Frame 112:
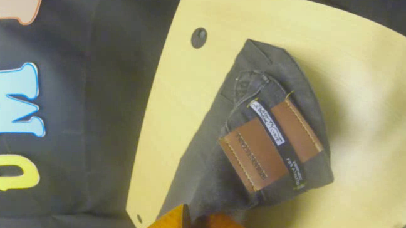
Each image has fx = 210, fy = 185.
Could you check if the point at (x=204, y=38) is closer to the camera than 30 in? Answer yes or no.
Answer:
yes
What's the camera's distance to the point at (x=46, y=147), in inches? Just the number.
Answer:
24.5
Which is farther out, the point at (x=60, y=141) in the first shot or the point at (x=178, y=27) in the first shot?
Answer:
point at (x=60, y=141) in the first shot
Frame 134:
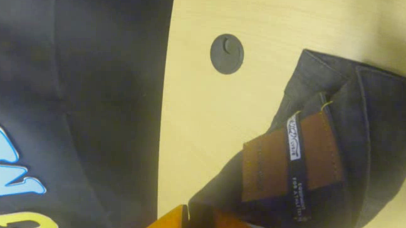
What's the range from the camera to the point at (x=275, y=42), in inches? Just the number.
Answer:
7.9
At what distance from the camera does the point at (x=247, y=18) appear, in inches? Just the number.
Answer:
8.6
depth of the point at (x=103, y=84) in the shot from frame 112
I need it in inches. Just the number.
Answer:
24.7
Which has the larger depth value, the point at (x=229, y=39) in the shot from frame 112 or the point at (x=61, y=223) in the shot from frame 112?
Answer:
point at (x=61, y=223) in the shot from frame 112
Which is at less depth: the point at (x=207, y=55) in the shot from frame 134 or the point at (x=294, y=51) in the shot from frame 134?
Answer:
point at (x=294, y=51) in the shot from frame 134
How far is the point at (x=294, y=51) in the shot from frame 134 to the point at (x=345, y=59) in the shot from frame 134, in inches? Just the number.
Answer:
2.3
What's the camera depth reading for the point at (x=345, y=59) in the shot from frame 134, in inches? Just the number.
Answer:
5.9
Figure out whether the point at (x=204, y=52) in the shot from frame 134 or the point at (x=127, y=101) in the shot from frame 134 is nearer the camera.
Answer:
point at (x=204, y=52) in the shot from frame 134
